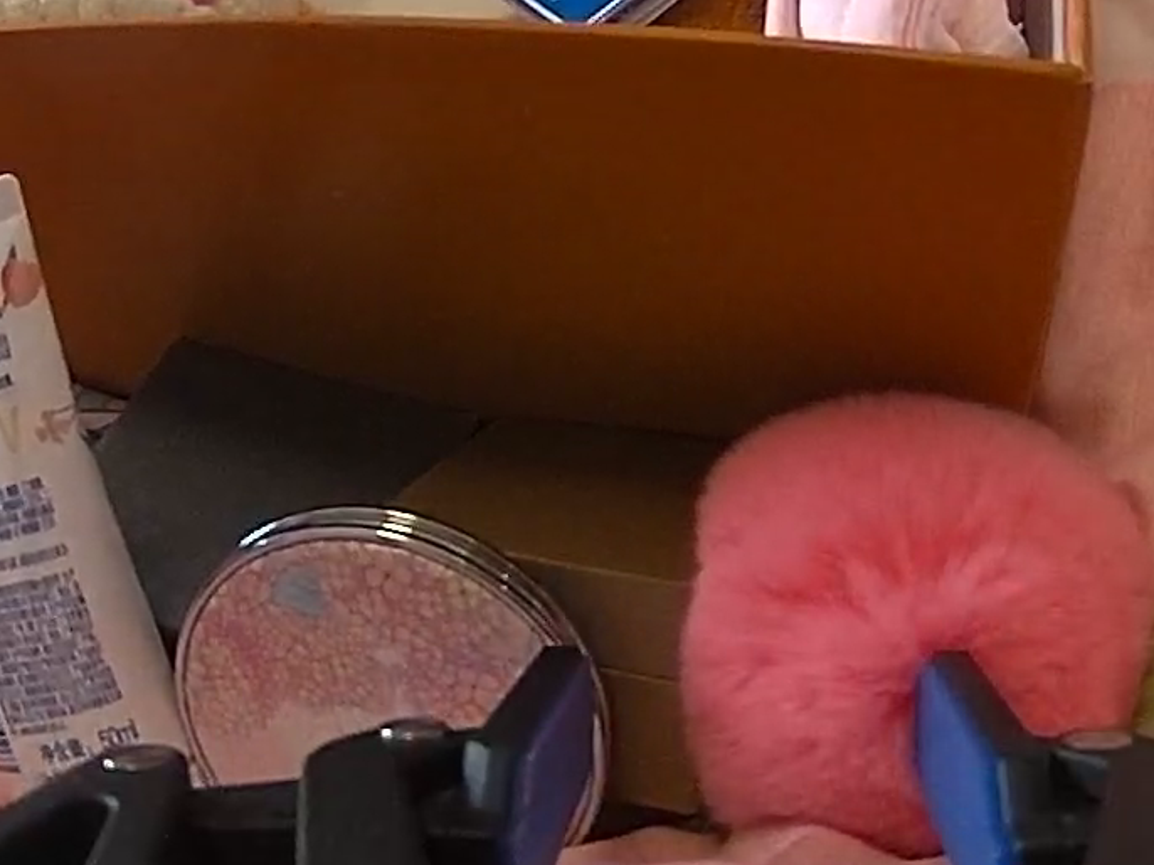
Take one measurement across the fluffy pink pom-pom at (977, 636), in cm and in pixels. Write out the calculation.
Physical size: about 6.7 cm
Endpoints: (693, 588), (1144, 664)
Size in pixels = sqrt((1144 - 693)^2 + (664 - 588)^2) = 457 px
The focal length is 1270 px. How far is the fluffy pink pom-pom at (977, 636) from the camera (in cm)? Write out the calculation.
Distance from the camera = focal length * physical size / size in pixels = 1270 * 6.7 / 457 = 18.6 cm
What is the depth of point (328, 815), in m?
0.08
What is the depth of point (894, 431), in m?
0.19
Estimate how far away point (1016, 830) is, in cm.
9.3
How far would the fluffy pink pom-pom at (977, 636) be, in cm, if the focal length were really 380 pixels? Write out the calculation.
Distance from the camera = focal length * physical size / size in pixels = 380 * 6.7 / 457 = 5.6 cm
